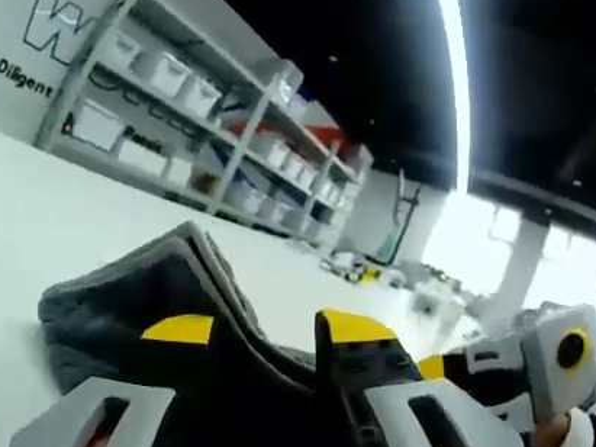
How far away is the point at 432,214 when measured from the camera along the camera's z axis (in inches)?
223.74

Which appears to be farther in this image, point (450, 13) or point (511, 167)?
point (511, 167)

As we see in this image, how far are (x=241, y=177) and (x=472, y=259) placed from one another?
14.061ft

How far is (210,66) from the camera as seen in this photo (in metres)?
2.436

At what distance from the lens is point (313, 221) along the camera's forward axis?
4.655 m

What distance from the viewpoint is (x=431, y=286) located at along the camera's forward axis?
119.9 cm

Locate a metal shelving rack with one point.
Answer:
(215,119)

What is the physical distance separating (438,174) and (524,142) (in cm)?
227.8

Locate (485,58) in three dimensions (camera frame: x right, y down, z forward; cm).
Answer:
(189.3, -148.4, 228.0)

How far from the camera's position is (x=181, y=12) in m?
2.168

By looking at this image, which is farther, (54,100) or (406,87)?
(406,87)

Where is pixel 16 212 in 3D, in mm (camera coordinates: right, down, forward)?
(-329, 3, 252)

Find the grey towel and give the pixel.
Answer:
[135, 293]

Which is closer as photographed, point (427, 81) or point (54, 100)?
point (54, 100)

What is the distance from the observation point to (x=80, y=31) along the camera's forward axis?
1555 millimetres

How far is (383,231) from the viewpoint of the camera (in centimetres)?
564.8

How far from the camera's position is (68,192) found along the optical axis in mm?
451

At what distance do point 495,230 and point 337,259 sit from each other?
499.6 cm

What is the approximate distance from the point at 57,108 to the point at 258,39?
2.355 metres
